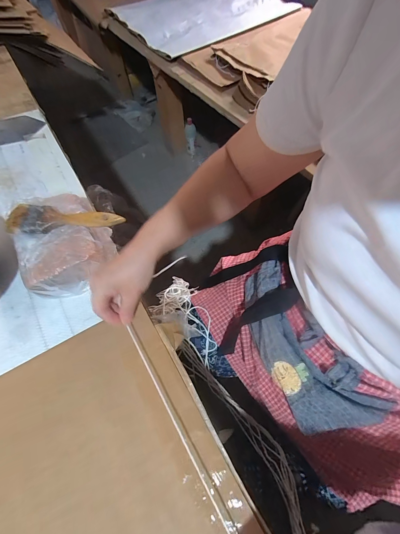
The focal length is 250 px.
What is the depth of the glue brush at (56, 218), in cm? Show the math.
Edge pixels: (6, 219), (125, 219)
True span across the view: about 18.2 cm
Span in pixels = 125 - 6 = 119 px
Depth = focal length * true span / span in pixels = 250 * 18.2 / 119 = 38.2 cm
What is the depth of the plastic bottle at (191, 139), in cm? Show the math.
Edge pixels: (189, 117), (192, 157)
True span across the view: about 22.9 cm
Span in pixels = sqrt((192 - 189)^2 + (157 - 117)^2) = 40 px
Depth = focal length * true span / span in pixels = 250 * 22.9 / 40 = 143.1 cm
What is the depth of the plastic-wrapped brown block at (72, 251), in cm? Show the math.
Edge pixels: (5, 219), (125, 220)
True span across the view: about 19.8 cm
Span in pixels = sqrt((125 - 5)^2 + (220 - 219)^2) = 120 px
Depth = focal length * true span / span in pixels = 250 * 19.8 / 120 = 41.2 cm
